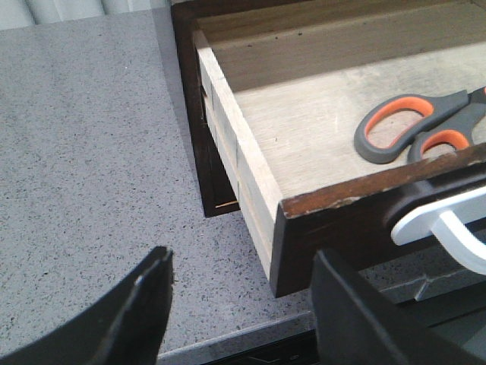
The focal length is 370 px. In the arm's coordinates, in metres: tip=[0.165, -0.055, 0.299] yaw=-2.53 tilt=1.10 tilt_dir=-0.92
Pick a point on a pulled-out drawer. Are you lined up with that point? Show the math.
Pulled-out drawer: pixel (334, 212)
Going straight down, the gripper lands: below the picture
Error right in the picture ≈ 0.036 m
Error up in the picture ≈ 0.034 m
Picture right, in the arm's axes = (cos(yaw), sin(yaw)) = (cos(-2.53), sin(-2.53)) = (-0.819, -0.574)
Picture up, in the arm's axes = (-sin(yaw), cos(yaw)) = (0.574, -0.819)
Move = error right × picture right + error up × picture up = 0.036 × (-0.819, -0.574) + 0.034 × (0.574, -0.819) = (-0.010, -0.049) m
Goal = tip + move = (0.165, -0.055) + (-0.010, -0.049) = (0.155, -0.104) m
Length of the move = √((-0.010)² + (-0.049)²) = 0.050 m
Lined up (within 0.02 m)? 0.050 ≥ 0.02, so no
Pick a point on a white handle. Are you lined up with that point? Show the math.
White handle: pixel (441, 220)
Going straight down, the gripper lands: below the picture
Error right in the picture ≈ 0.087 m
Error up in the picture ≈ 0.042 m
Picture right, in the arm's axes = (cos(yaw), sin(yaw)) = (cos(-2.53), sin(-2.53)) = (-0.819, -0.574)
Picture up, in the arm's axes = (-sin(yaw), cos(yaw)) = (0.574, -0.819)
Move = error right × picture right + error up × picture up = 0.087 × (-0.819, -0.574) + 0.042 × (0.574, -0.819) = (-0.047, -0.084) m
Goal = tip + move = (0.165, -0.055) + (-0.047, -0.084) = (0.118, -0.139) m
Length of the move = √((-0.047)² + (-0.084)²) = 0.096 m
Lined up (within 0.02 m)? 0.096 ≥ 0.02, so no
